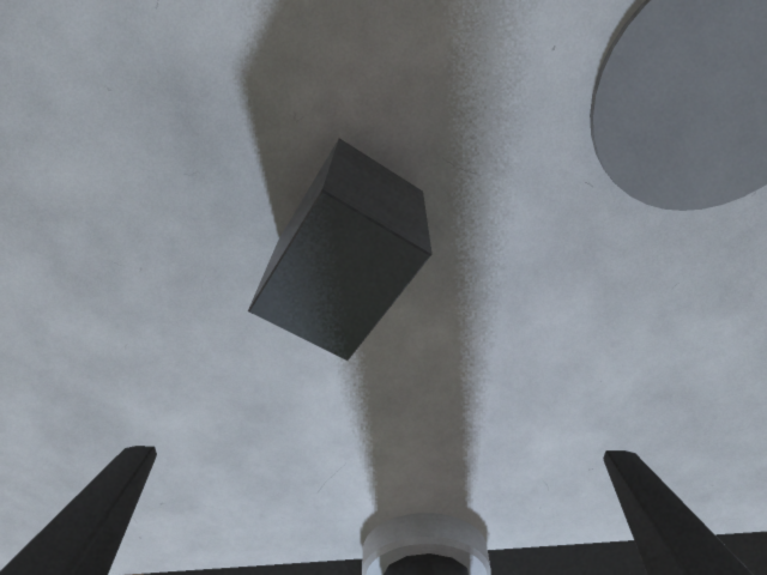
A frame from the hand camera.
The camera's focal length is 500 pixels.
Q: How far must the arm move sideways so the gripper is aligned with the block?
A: 1.3 cm to the left
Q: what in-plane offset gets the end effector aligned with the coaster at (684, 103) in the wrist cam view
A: 11.8 cm to the right, 6.0 cm up
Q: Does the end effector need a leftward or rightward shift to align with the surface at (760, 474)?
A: right
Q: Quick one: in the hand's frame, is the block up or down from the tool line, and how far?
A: 2.1 cm up
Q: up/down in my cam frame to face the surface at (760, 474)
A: down
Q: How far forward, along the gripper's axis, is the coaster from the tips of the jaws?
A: about 12.1 cm
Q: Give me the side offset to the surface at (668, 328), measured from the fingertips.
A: 14.7 cm to the right
